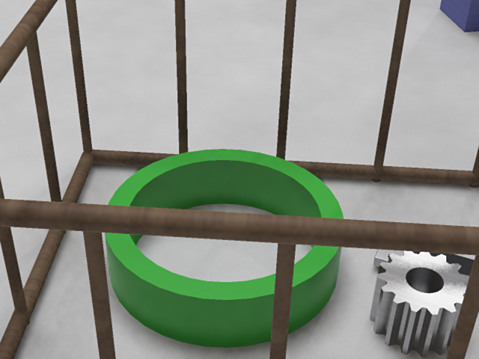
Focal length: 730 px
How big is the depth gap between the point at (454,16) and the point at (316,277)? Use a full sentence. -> Seen from the camera, the point at (454,16) lies further off than the point at (316,277) by about 23.8cm.
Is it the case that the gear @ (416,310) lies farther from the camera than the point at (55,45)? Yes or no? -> No
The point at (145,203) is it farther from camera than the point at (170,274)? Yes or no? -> Yes
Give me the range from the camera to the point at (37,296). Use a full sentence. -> Judging by eye, the point at (37,296) is 27.5cm from the camera.
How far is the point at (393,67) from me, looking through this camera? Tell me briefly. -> From the lens, the point at (393,67) is about 31.3cm away.
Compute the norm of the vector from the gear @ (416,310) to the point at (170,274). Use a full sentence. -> The vector from the gear @ (416,310) to the point at (170,274) has a length of 8.6cm.
